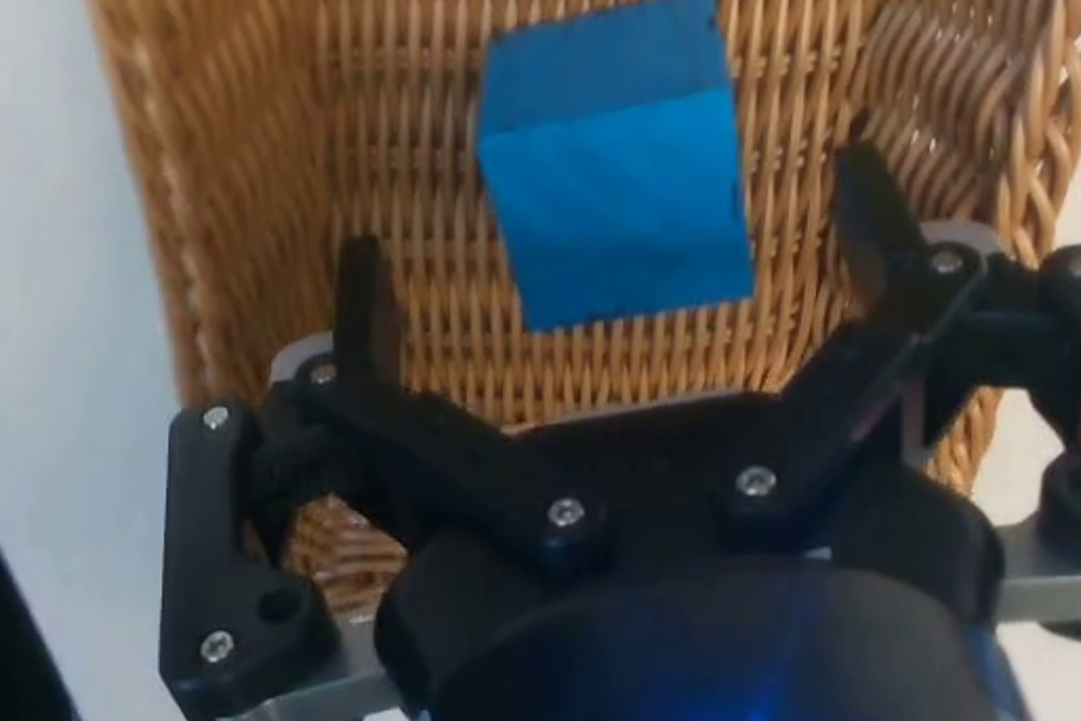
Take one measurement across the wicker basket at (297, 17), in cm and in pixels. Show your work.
Physical size ≈ 18.5 cm
Edge pixels: (131, 147), (1079, 147)
Apparent size = 1079 - 131 = 948 px
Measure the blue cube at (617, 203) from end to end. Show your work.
Physical size ≈ 6.6 cm
Edge pixels: (588, 15), (635, 314)
Apparent size = sqrt((635 - 588)^2 + (314 - 15)^2) = 303 px
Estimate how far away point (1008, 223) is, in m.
0.26
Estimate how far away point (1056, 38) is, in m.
0.23
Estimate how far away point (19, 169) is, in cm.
34.5
